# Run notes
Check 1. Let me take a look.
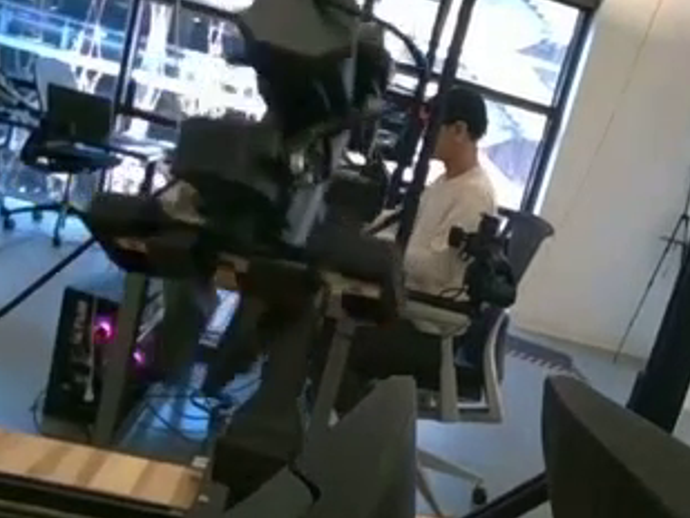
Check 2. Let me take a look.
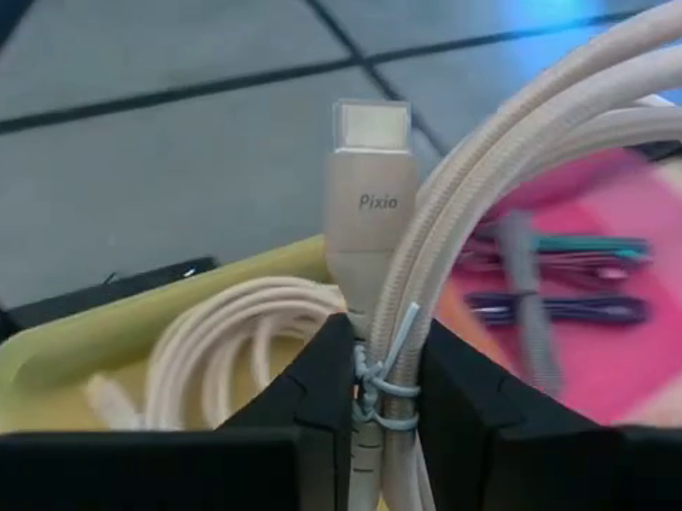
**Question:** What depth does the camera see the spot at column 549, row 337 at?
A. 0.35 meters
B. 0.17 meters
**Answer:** A

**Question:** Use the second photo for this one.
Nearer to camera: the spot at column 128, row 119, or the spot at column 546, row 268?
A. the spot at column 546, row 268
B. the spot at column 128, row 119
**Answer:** A

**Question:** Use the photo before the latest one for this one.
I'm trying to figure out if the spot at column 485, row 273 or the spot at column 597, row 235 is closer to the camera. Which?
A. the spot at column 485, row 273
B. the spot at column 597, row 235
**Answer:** A

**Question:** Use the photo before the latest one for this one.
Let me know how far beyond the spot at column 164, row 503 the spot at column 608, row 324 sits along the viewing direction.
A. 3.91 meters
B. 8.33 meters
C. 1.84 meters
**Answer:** A

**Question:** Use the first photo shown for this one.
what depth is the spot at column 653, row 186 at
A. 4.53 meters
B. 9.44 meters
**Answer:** A

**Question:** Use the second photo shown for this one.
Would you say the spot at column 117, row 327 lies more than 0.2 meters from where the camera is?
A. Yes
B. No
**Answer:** A

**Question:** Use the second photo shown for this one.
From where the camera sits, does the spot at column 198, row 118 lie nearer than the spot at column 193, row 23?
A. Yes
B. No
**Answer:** A

